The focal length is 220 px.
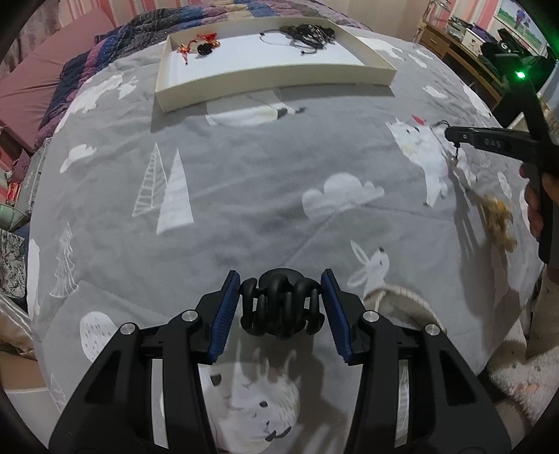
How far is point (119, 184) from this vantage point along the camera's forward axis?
0.170 m

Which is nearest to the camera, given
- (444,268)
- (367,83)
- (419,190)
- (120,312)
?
(120,312)

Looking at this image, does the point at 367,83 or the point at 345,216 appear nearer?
the point at 345,216

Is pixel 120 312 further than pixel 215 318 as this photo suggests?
Yes

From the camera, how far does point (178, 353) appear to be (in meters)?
0.053

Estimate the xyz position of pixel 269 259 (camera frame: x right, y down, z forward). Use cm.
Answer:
(-0.7, 2.7, 15.8)

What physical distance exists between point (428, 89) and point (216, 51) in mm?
393

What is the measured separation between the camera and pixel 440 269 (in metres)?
0.161

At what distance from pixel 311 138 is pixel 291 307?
0.537 ft

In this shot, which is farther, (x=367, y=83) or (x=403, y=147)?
(x=367, y=83)

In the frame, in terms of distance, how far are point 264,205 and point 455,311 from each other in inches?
8.34

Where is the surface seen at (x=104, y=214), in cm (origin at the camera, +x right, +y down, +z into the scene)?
(-16.9, -0.8, 15.8)

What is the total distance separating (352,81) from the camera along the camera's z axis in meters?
0.240

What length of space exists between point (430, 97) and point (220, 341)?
44.6cm

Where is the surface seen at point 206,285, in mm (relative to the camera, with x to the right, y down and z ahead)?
(-53, 46, 147)

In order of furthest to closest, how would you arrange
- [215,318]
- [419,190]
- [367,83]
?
[367,83] > [419,190] > [215,318]

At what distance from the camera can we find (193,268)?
15.1 cm

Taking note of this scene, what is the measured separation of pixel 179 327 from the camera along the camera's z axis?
2.52 inches

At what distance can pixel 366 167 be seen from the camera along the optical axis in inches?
7.60

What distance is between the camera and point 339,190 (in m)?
0.182

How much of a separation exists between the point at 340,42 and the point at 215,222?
41.5cm

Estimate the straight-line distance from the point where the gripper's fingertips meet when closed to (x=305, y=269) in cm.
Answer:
3.3

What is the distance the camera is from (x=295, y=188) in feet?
0.588

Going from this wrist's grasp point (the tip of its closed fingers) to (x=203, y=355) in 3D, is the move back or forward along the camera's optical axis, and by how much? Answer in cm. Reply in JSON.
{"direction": "back", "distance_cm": 7.2}

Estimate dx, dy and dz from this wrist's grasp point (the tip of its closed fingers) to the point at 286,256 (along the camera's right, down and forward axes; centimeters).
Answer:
(0.6, -1.0, 2.9)

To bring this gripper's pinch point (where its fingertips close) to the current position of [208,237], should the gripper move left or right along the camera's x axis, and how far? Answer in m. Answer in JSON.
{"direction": "left", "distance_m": 0.054}
